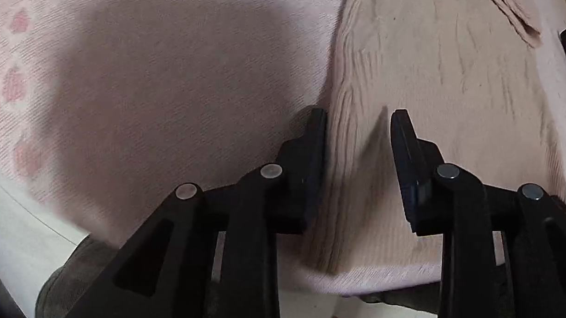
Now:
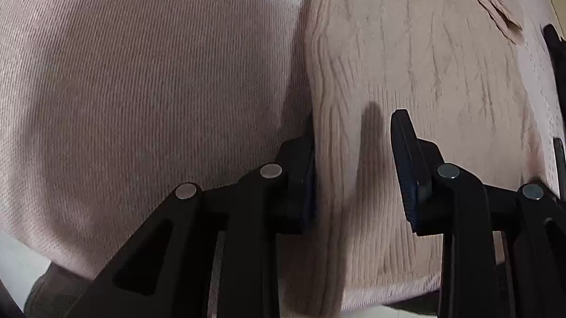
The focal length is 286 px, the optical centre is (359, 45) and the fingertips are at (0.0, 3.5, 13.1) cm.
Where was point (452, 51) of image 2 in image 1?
[475, 52]
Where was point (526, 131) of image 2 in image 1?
[545, 130]
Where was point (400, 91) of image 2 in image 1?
[425, 89]
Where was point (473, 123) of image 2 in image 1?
[496, 121]
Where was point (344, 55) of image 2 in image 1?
[371, 56]
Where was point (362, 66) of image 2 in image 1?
[387, 66]
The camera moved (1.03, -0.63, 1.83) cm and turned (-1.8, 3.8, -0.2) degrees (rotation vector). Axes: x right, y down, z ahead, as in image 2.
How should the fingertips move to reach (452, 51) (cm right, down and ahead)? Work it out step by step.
Same point in image 1: (475, 52)
Lens distortion: small
Without the rotation = (475, 52) rotated by (1.8, -3.8, 0.2) degrees = (453, 43)
Disparity in y = 43 - 51 = -8 px, too small to triangulate
Estimated depth ~ 21.7 cm
Right of the camera ~ 7.4 cm
Down from the camera ~ 0.4 cm
From the fingertips = (right, down, depth) - fingertips = (7.4, 0.4, 21.7) - (0.0, 3.5, 13.1) = (7.4, -3.1, 8.6) cm
Would the fingertips close on that exact spot? no
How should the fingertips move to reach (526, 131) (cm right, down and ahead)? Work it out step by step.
Same point in image 1: (545, 130)
Lens distortion: too large to triangulate
Estimated depth ~ 28.1 cm
Right of the camera ~ 19.5 cm
Down from the camera ~ 10.0 cm
From the fingertips = (right, down, depth) - fingertips = (19.5, 10.0, 28.1) - (0.0, 3.5, 13.1) = (19.5, 6.5, 15.0) cm
Would the fingertips close on that exact spot? no
